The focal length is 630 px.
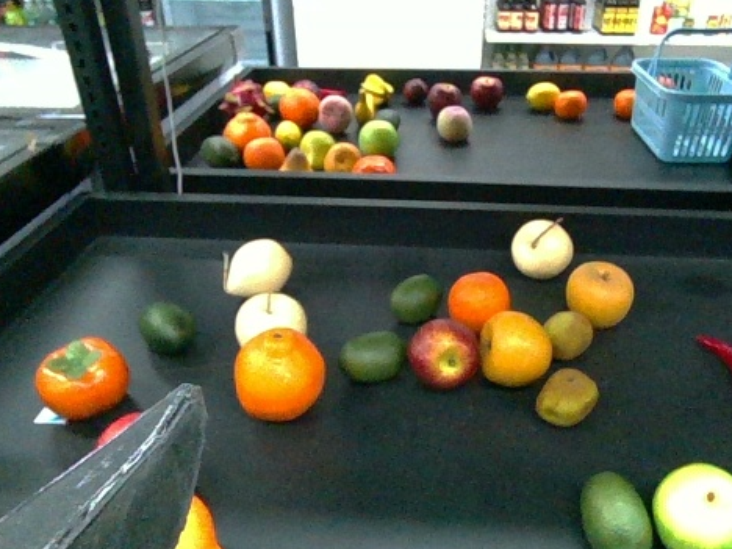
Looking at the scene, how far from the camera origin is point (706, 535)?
475 mm

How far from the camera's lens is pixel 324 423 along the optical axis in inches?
26.27

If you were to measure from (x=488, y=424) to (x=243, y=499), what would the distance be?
257 millimetres

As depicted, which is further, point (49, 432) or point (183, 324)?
point (183, 324)

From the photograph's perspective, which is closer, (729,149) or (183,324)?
(183,324)

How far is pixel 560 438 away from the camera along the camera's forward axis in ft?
2.070

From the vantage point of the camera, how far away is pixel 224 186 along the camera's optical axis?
3.646 ft

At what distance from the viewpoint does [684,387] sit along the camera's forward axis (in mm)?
687

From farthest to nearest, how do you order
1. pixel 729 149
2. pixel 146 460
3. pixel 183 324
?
pixel 729 149
pixel 183 324
pixel 146 460

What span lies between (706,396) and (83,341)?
685 mm

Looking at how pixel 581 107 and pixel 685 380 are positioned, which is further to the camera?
pixel 581 107

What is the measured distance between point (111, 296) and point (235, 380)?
10.84 inches

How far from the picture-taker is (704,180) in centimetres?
125.7

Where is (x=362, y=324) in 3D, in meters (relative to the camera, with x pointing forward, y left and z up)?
(0.819, 0.004, -0.065)

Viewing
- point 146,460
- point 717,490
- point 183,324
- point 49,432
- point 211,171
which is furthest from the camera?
point 211,171

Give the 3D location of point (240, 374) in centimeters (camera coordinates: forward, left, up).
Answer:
(65.9, 12.9, -10.4)

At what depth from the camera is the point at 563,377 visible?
0.644 m

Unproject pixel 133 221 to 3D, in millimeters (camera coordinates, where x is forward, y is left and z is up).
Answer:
(1029, 370, 86)

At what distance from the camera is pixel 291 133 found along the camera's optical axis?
1410 mm

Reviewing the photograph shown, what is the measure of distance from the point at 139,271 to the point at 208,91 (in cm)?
84.0

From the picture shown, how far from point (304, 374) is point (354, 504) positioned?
0.139 meters

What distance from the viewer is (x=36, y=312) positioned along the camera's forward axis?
34.18 inches
